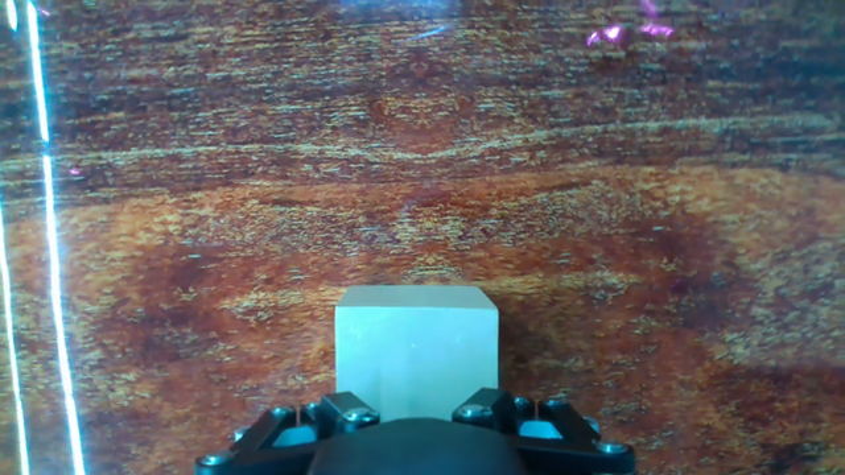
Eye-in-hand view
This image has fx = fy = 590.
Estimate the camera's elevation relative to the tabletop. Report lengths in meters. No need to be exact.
0.27 m
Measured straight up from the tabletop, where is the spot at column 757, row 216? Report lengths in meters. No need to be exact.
0.00 m
